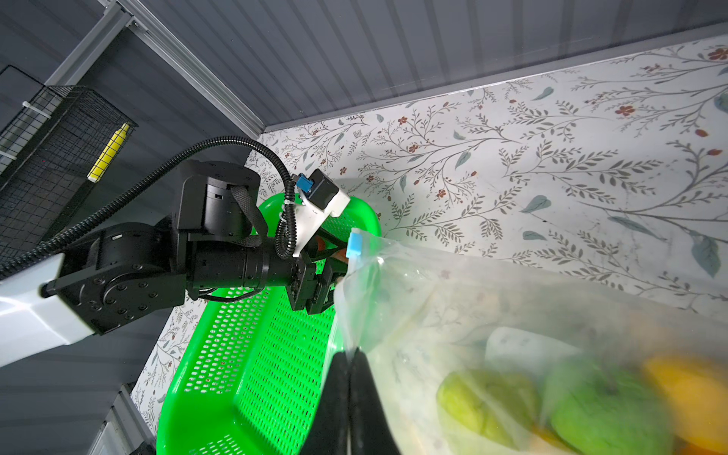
dist the surface at (231, 433) to the surface at (466, 109) (centimeters)? Format: JSON -> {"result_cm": 60.0}
Need to know the nearer one: the surface at (629, 385) or the surface at (651, 60). Format: JSON -> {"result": "surface at (629, 385)"}
The surface at (466, 109) or the surface at (537, 95): which one is farther away from the camera? Format: JSON -> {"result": "surface at (466, 109)"}
